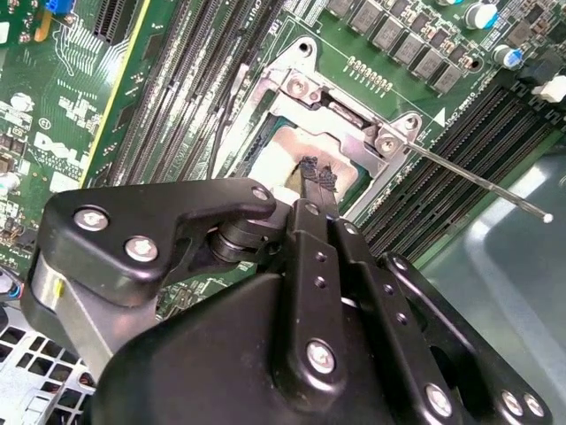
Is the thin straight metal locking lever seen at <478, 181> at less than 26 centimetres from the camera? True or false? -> true
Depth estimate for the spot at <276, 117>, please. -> about 15 centimetres
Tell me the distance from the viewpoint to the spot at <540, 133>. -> about 15 centimetres
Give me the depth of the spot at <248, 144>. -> about 16 centimetres
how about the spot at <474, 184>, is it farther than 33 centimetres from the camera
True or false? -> false
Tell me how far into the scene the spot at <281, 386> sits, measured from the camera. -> about 6 centimetres
